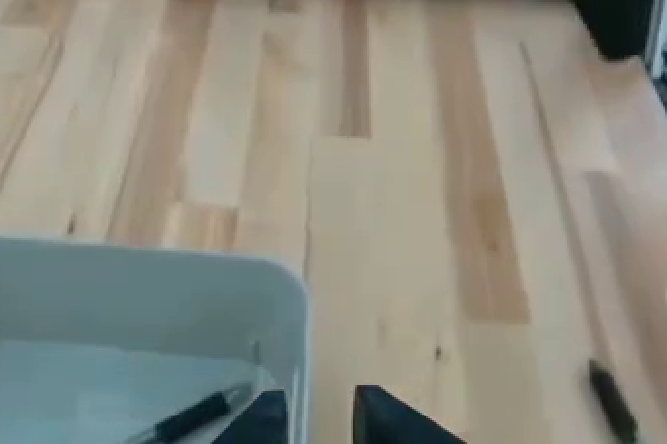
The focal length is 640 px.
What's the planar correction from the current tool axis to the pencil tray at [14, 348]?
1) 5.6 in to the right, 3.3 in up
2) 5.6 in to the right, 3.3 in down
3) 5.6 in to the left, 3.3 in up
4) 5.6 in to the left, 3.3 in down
4
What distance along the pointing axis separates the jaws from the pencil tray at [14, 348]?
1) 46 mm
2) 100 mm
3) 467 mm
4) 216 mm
4
